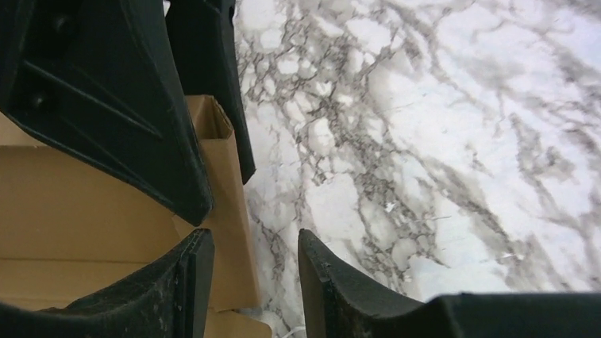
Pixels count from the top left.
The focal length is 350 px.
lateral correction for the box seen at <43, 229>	Left
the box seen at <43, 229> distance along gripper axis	4 cm
